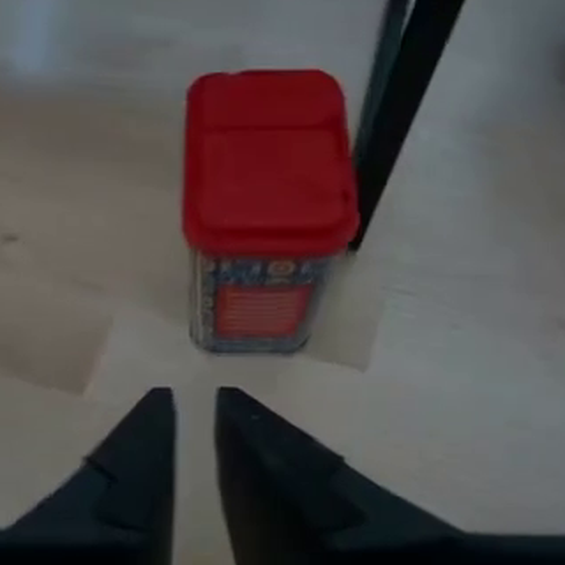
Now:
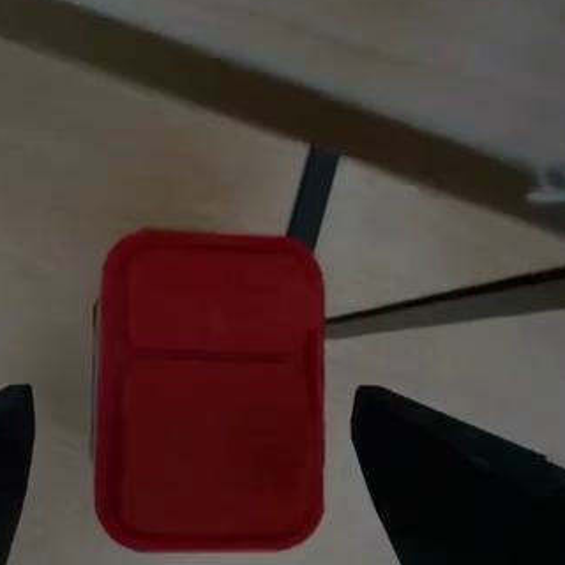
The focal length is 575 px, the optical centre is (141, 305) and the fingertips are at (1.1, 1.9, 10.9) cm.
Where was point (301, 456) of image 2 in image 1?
[335, 179]
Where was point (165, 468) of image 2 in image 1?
[232, 190]
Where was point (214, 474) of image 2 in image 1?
[269, 192]
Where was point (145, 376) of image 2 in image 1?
[216, 142]
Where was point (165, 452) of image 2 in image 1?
[231, 181]
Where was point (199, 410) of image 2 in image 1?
[255, 157]
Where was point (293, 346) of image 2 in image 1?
[323, 120]
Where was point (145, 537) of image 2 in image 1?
[220, 233]
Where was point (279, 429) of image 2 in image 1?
[317, 165]
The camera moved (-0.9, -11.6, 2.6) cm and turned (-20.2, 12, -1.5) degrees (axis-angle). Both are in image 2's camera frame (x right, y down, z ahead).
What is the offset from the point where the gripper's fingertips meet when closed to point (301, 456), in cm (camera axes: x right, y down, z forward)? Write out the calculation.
Same point in image 1: (335, 179)
Lens distortion: small
Without the rotation = (335, 179) rotated by (20.2, -12, 1.5) degrees = (232, -44)
Shift in y = -44 - 456 = -500 px
Pixels from centre = -44 - 305 = -349 px
Depth = (focal length * move down - pixels from centre * move ahead) / shift = (575 * (-11.6) - (-349) * 2.6) / (-500) = (-6670 - (-907.4)) / (-500) = -5762.6 / (-500) = 11.5 cm
Right of the camera = (x - centre x) * depth / focal length = (301 - 141) * 11.5 / 575 = 3.2 cm
Down from the camera = (y - centre y) * depth / focal length = (456 - 305) * 11.5 / 575 = 3.0 cm
Offset = (right, down, depth) - fingertips = (3.2, 3.0, 11.5) - (1.1, 1.9, 10.9) = (2.1, 1.1, 0.6) cm
Between the fingers? maybe
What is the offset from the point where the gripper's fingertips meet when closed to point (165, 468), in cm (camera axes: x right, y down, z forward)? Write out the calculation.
Same point in image 1: (232, 190)
Lens distortion: small
Without the rotation = (232, 190) rotated by (20.2, -12, 1.5) degrees = (120, -44)
Shift in y = -44 - 468 = -512 px
Pixels from centre = -44 - 305 = -349 px
Depth = (focal length * move down - pixels from centre * move ahead) / shift = (575 * (-11.6) - (-349) * 2.6) / (-512) = (-6670 - (-907.4)) / (-512) = -5762.6 / (-512) = 11.3 cm
Right of the camera = (x - centre x) * depth / focal length = (165 - 141) * 11.3 / 575 = 0.5 cm
Down from the camera = (y - centre y) * depth / focal length = (468 - 305) * 11.3 / 575 = 3.2 cm
Offset = (right, down, depth) - fingertips = (0.5, 3.2, 11.3) - (1.1, 1.9, 10.9) = (-0.6, 1.3, 0.4) cm
Between the fingers? maybe
